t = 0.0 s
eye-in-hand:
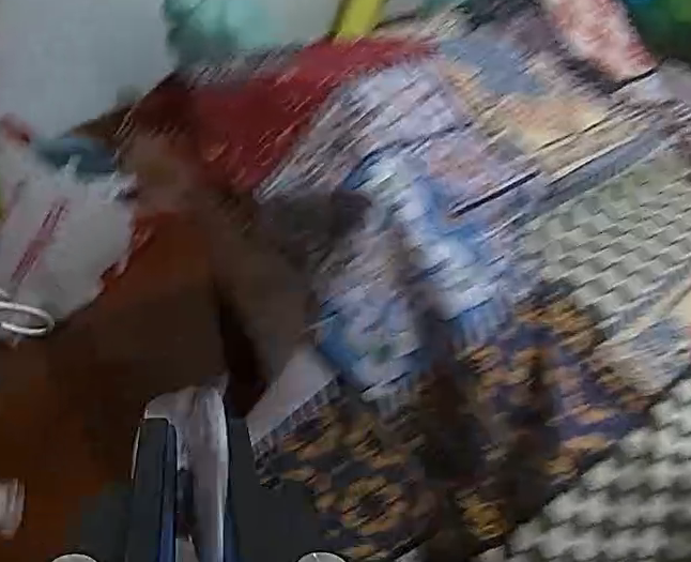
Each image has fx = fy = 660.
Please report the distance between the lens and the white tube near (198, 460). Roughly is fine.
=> Estimated at 11 centimetres.
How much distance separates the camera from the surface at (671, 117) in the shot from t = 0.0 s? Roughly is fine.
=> Somewhere near 57 centimetres.
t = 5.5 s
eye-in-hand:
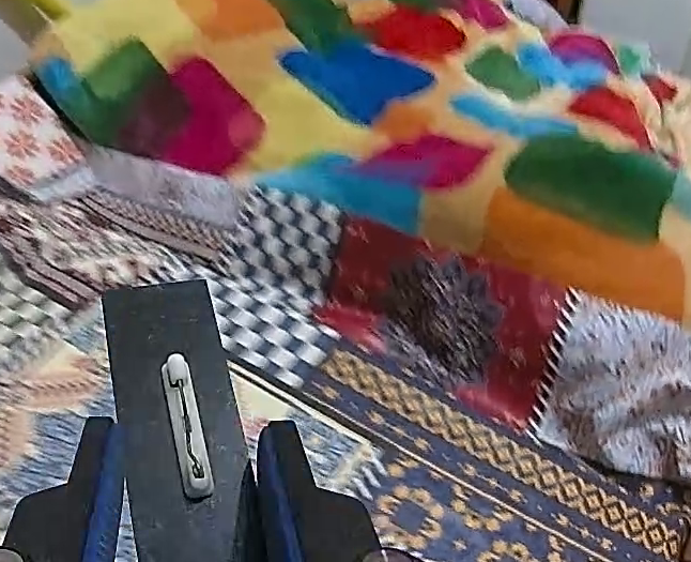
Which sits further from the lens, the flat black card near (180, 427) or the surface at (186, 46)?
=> The surface at (186, 46) is deeper.
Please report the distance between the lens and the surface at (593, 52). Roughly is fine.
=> That's 99 centimetres.
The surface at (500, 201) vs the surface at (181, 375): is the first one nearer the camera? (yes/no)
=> No.
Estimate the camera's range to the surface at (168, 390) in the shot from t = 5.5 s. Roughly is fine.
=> The camera is 13 centimetres from the surface at (168, 390) in the shot from t = 5.5 s.
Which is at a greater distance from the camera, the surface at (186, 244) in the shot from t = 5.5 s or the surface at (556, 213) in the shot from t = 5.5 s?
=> The farther one is the surface at (186, 244) in the shot from t = 5.5 s.
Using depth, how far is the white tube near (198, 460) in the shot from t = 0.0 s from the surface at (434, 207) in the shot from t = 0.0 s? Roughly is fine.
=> Roughly 33 centimetres in a straight line.
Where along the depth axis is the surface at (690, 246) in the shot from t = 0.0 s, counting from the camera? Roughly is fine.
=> Its depth is about 46 centimetres.
